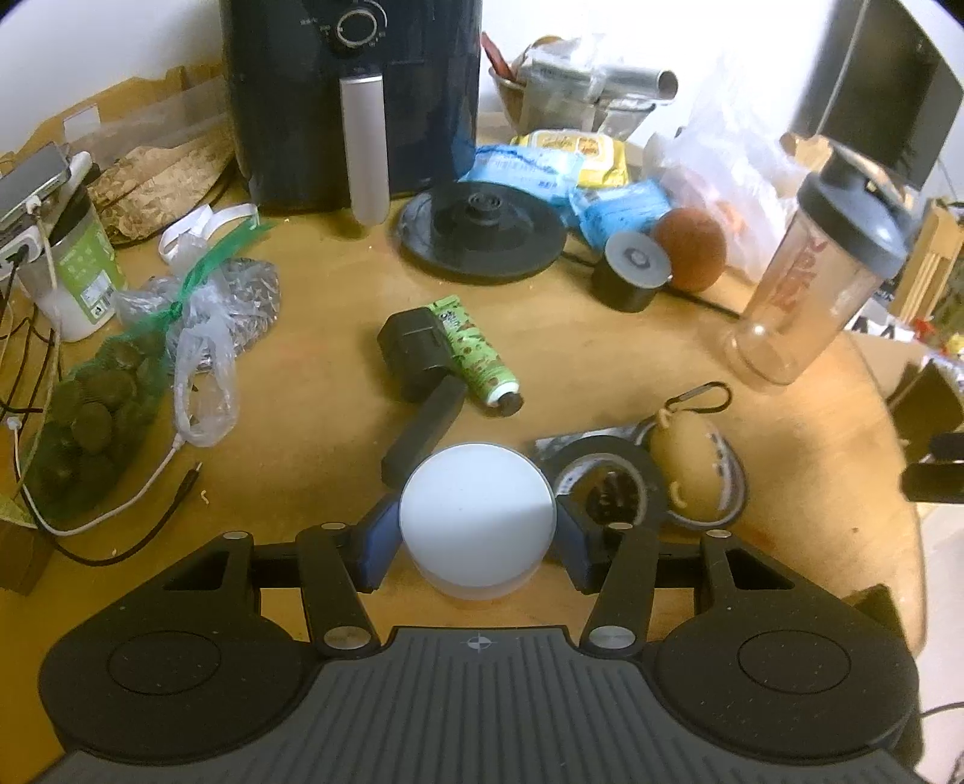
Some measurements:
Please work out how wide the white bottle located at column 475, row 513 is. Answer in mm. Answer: about 44 mm
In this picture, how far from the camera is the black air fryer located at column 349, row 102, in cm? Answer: about 24.6 cm
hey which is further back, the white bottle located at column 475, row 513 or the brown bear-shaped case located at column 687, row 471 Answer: the brown bear-shaped case
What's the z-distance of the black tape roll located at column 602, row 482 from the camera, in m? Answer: about 0.225 m
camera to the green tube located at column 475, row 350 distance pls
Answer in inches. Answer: about 10.4 in
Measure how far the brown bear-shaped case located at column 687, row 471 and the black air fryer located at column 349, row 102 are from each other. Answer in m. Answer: about 0.309 m
